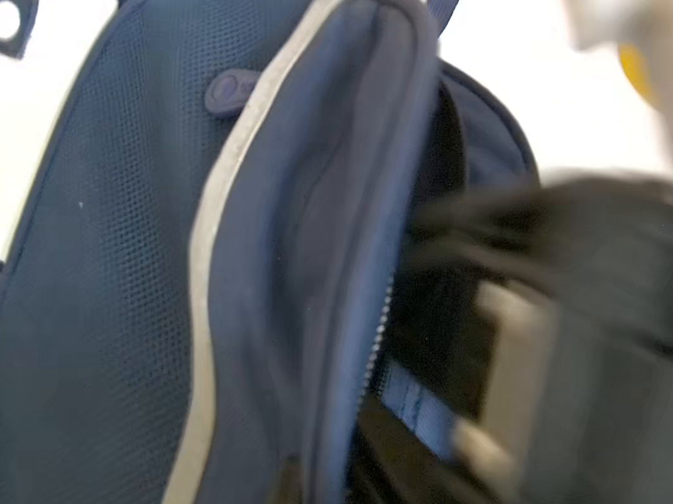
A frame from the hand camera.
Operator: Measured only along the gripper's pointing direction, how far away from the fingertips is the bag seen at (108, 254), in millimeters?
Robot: Along the gripper's pointing direction, the bag seen at (108, 254) lies ahead of the fingertips by 71mm.
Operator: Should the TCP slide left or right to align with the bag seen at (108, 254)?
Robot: Relative to the end effector, the bag seen at (108, 254) falls on the left.
